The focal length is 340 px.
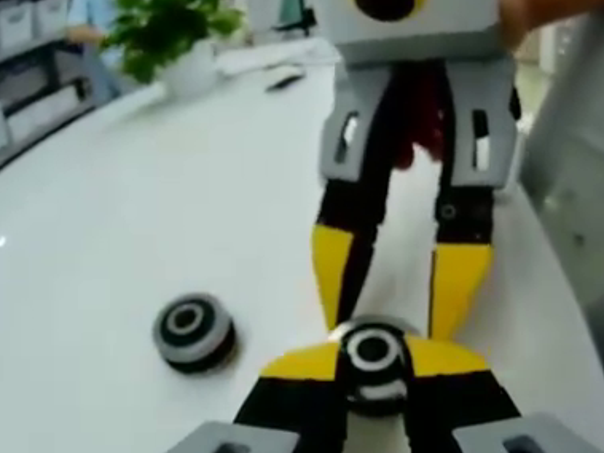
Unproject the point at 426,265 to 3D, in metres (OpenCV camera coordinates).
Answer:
(0.069, 0.023, 0.182)

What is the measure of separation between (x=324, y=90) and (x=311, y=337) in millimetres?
491

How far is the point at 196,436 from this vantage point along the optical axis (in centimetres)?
6.2

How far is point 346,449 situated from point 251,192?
0.223 m

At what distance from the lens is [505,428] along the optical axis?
0.171 ft

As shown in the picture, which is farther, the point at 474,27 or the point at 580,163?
the point at 580,163

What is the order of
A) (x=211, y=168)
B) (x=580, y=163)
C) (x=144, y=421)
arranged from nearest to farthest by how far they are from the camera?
1. (x=144, y=421)
2. (x=580, y=163)
3. (x=211, y=168)

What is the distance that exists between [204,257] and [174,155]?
0.776ft

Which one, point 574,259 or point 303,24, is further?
point 303,24

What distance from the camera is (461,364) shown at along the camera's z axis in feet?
0.276

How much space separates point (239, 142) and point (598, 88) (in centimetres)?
37.8

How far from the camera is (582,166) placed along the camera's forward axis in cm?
17.7

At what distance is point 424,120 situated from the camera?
0.159m

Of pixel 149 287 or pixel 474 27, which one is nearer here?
pixel 474 27

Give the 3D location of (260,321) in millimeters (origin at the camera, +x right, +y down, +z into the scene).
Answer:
(-23, 50, 174)

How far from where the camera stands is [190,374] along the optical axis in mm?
152

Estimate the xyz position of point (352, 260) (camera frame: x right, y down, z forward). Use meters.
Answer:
(0.022, 0.015, 0.145)

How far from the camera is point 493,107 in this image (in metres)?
0.114

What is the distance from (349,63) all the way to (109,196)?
32.5cm

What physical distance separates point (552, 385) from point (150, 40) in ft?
2.707

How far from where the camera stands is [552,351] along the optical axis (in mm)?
116

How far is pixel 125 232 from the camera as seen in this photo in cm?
27.8

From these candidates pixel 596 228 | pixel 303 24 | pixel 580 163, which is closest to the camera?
pixel 596 228
